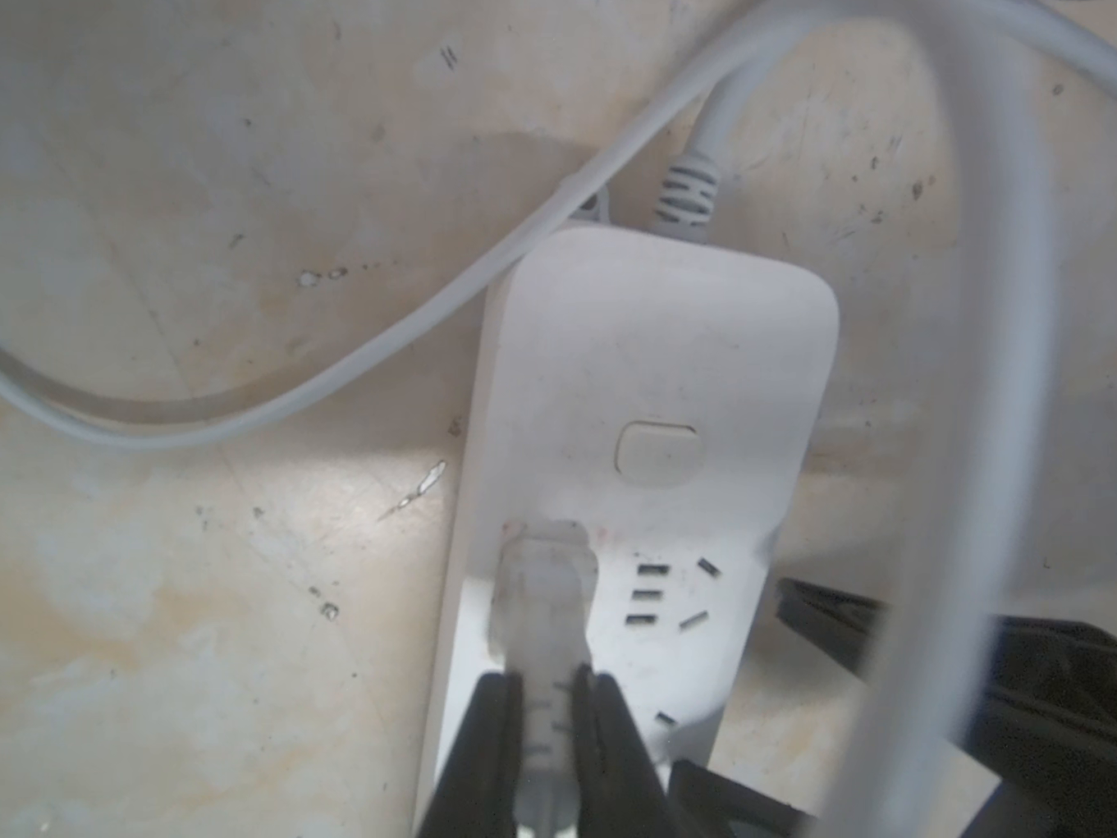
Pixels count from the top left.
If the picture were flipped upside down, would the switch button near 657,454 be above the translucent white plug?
No.
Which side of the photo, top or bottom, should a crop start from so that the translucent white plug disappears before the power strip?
Bottom.
